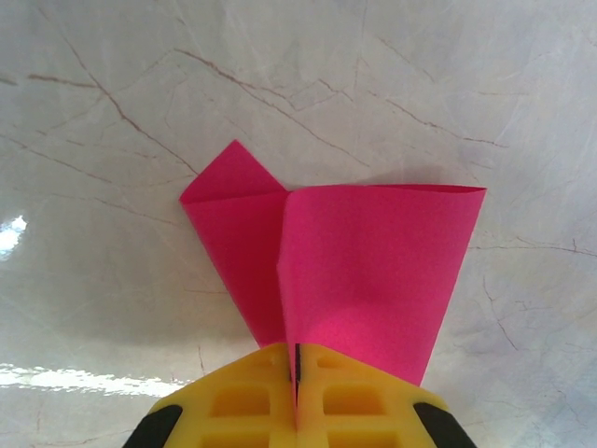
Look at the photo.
- closest to lens, the surface at (185, 175) or the surface at (573, 177): the surface at (185, 175)
- the surface at (392, 88) camera distance: 8.2 cm
- the surface at (527, 62) vs the surface at (292, 55) farther: the surface at (527, 62)
- the surface at (260, 66) vs the surface at (395, 217) closest: the surface at (260, 66)
- straight-line distance the surface at (573, 177) to the surface at (185, 175): 12.4 cm
